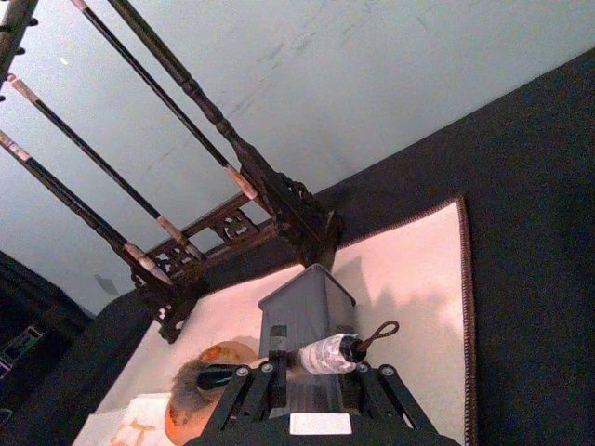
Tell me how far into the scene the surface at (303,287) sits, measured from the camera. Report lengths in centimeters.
26.9 centimeters
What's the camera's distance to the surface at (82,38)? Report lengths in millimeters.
480 millimeters
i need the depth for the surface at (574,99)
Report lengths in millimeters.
294 millimeters
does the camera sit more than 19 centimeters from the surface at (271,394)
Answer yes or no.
no
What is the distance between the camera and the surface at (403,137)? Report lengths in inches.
17.3 inches
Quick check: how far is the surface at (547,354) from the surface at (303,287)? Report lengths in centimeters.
15.0 centimeters
